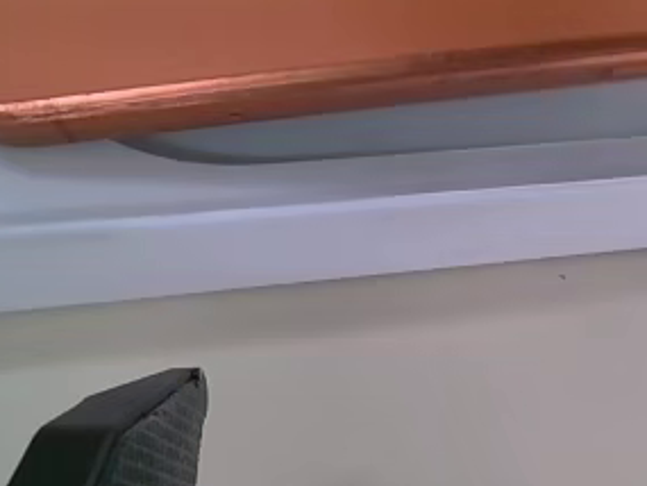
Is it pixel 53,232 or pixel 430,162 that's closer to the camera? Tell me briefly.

Looks like pixel 53,232.

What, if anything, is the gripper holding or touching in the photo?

The gripper does not appear to be holding or touching anything in view.

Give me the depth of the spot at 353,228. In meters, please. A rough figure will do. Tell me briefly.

About 0.14 m.

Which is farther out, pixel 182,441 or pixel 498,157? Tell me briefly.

The more distant is pixel 498,157.

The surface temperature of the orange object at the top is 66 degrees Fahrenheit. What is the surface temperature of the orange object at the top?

66 degrees Fahrenheit

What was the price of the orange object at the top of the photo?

The price of the orange object cannot be determined from the photo.

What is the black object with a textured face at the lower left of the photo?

A gripper finger

